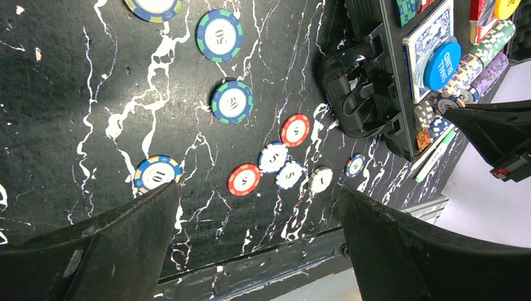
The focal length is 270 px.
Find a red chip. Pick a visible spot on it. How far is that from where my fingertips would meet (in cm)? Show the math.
Where the fingertips would meet: at (256, 185), depth ≈ 14.9 cm
Red chip: at (243, 179), depth ≈ 30.0 cm
Forward = object depth - fingertip depth = 30.0 - 14.9 = 15.1 cm
Right of the fingertips ≈ -1.6 cm
Down from the fingertips ≈ 1.1 cm
Total distance = √(forward² + right² + down²) = √(15.1² + (-1.6)² + 1.1²) = 15.2 cm
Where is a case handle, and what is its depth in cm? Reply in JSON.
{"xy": [344, 94], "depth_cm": 29.5}
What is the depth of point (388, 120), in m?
0.32
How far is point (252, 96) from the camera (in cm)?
25.4
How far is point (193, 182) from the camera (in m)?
0.27
